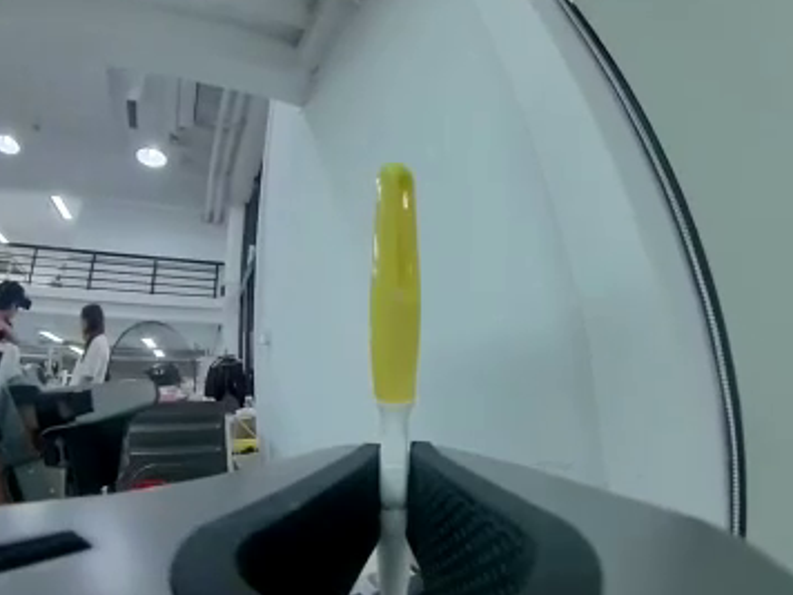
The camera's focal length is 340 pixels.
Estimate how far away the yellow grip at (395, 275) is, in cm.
12.0
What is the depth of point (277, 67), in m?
1.516
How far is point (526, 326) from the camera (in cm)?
50.1
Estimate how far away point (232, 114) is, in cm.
392.7
